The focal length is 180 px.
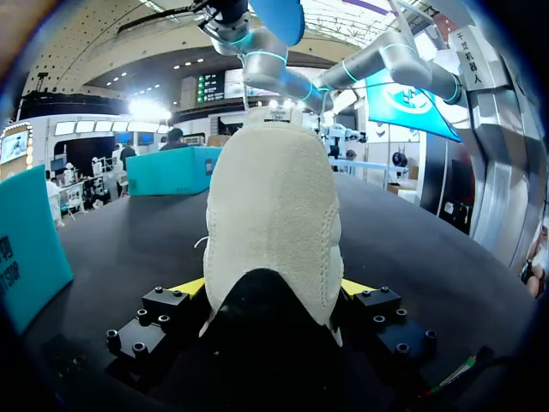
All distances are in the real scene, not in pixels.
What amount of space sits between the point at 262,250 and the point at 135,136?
6.48 metres

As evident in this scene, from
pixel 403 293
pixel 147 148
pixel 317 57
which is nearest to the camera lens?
pixel 403 293

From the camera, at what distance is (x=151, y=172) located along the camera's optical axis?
1.563 ft

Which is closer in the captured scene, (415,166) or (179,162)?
(179,162)

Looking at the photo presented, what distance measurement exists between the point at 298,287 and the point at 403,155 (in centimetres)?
368.2

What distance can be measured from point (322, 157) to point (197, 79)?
7031mm

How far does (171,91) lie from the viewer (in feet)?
15.15

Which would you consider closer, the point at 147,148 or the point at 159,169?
the point at 159,169

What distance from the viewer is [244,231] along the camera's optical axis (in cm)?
6.9

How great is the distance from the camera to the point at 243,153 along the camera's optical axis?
0.235ft

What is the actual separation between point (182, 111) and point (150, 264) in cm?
696.2

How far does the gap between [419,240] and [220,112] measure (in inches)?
260.07

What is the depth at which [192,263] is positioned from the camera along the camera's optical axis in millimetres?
183

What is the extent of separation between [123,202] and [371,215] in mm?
680

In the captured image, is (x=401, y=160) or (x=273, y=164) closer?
(x=273, y=164)

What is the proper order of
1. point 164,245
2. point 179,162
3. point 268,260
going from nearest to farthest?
point 268,260
point 164,245
point 179,162

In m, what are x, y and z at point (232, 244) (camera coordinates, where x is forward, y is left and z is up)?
(0.070, 0.016, -0.013)

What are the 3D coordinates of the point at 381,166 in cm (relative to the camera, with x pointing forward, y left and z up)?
(204.7, -143.6, 58.8)

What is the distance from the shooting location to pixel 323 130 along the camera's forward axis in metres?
2.71

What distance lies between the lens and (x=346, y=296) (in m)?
0.08

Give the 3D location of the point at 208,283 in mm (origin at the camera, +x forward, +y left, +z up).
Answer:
(74, 29, -33)

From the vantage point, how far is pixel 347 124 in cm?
479.9

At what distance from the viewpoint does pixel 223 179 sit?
0.239 feet
